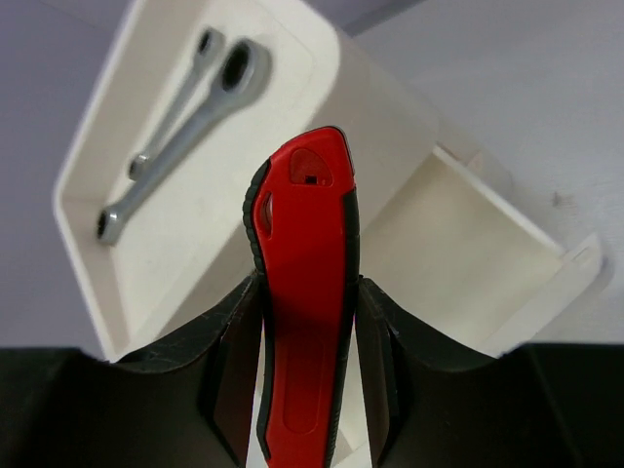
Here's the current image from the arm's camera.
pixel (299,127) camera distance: 17.4 centimeters.
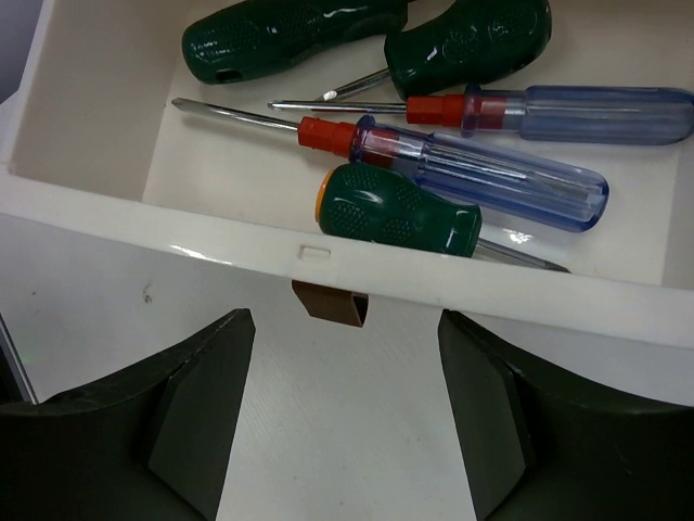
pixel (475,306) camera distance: 10.6 centimeters.
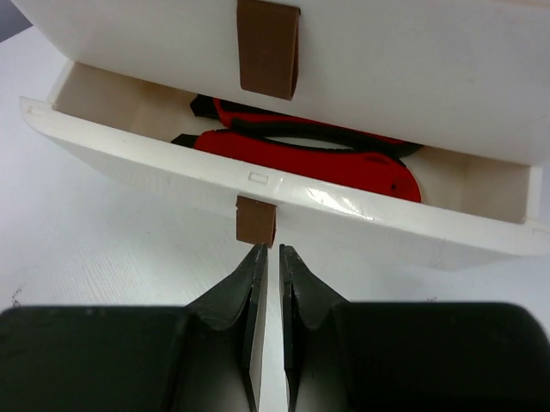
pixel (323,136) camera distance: 21.7 centimeters.
